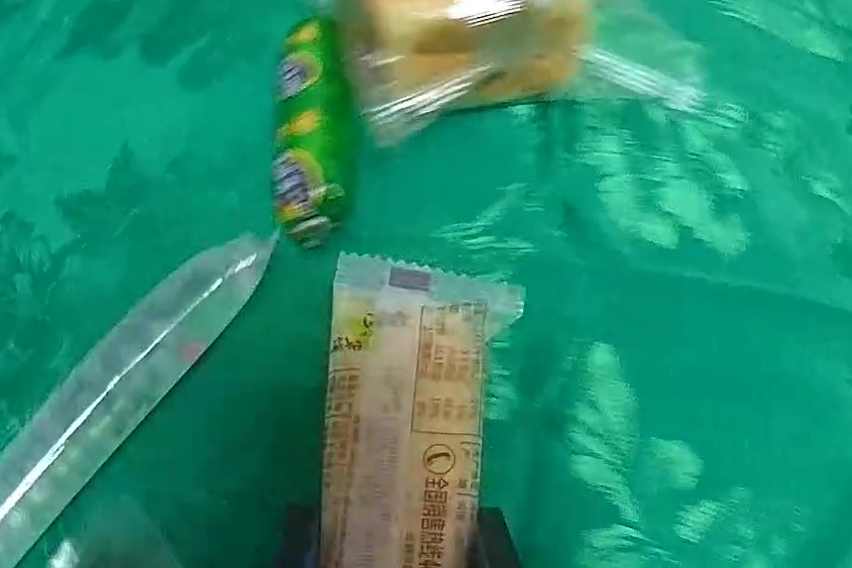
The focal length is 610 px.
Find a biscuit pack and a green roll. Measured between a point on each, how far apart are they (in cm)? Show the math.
Biscuit pack: at (402, 466), depth ≈ 11.4 cm
Green roll: at (311, 131), depth ≈ 16.0 cm
Difference in the image plane ≈ 8.8 cm
Depth difference = 16.0 - 11.4 = 4.6 cm
Straight-line distance = sqrt(difference in the image plane^2 + depth difference^2) = sqrt(8.8^2 + 4.6^2) = 9.9 cm
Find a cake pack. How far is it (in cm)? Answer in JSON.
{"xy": [467, 10], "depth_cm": 14.9}
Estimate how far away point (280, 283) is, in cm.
16.5
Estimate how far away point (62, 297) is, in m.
0.17
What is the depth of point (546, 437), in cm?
14.3
